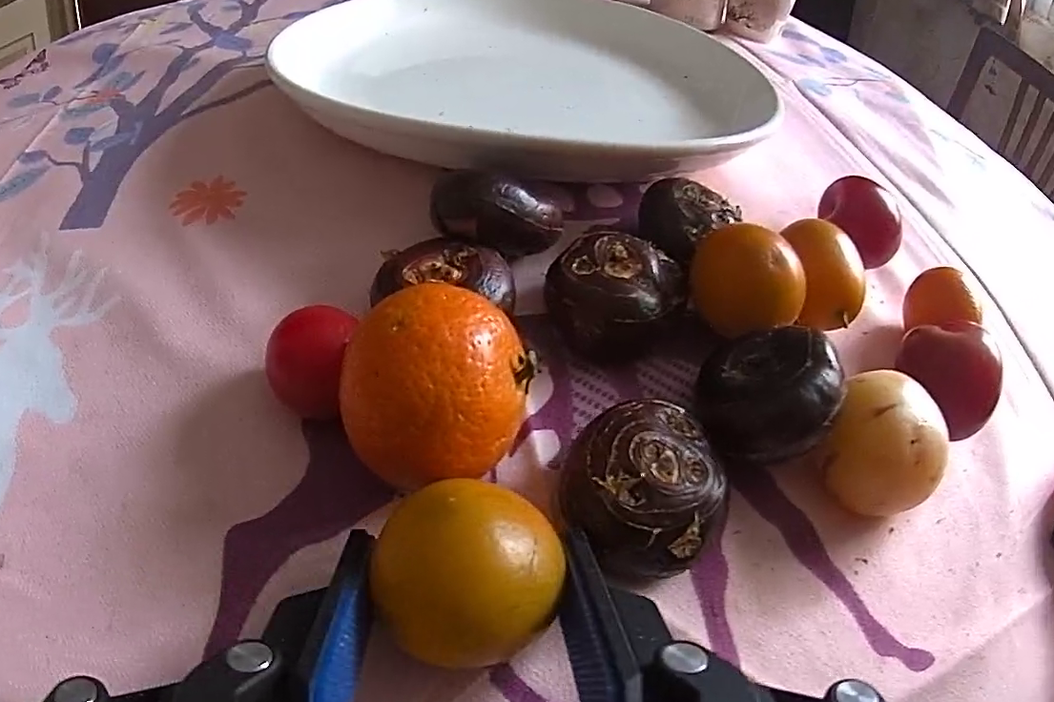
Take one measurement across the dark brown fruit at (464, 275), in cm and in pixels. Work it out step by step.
True size ≈ 3.8 cm
Opposite edges: (378, 269), (513, 279)
Size in pixels = √((513 - 378)² + (279 - 269)²) = 135 px
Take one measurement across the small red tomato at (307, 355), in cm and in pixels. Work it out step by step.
True size ≈ 2.7 cm
Opposite edges: (296, 412), (317, 306)
Size in pixels = √((317 - 296)² + (412 - 306)²) = 108 px
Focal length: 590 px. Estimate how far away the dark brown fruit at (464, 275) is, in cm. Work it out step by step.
Distance = focal length · true size / size in pixels = 590 · 3.8 / 135 = 16.6 cm
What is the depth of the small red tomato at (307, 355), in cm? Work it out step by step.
Distance = focal length · true size / size in pixels = 590 · 2.7 / 108 = 14.8 cm
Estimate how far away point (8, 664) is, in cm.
10.2
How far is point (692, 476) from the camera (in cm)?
12.2
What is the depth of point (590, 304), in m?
0.158
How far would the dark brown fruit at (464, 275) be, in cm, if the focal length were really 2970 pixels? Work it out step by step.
Distance = focal length · true size / size in pixels = 2970 · 3.8 / 135 = 83.6 cm
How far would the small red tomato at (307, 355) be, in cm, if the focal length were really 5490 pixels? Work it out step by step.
Distance = focal length · true size / size in pixels = 5490 · 2.7 / 108 = 137.3 cm
